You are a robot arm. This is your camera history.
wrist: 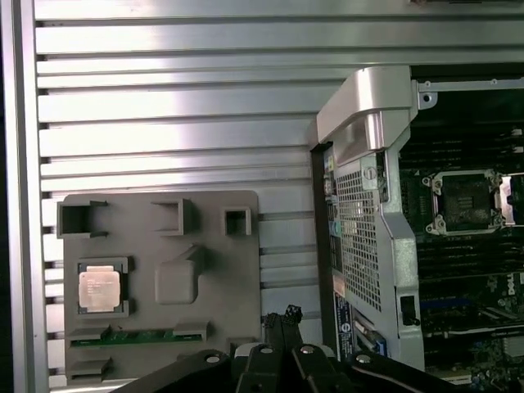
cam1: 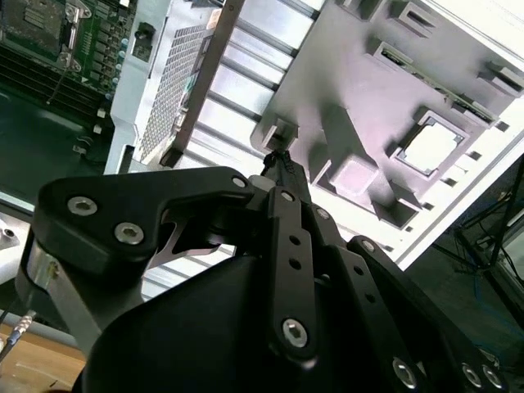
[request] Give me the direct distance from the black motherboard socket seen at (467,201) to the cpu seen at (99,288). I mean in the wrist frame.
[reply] About 42.8 cm.
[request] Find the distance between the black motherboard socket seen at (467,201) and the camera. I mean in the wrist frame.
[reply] About 37.8 cm.
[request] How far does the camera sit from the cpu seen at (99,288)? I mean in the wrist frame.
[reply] About 34.6 cm.
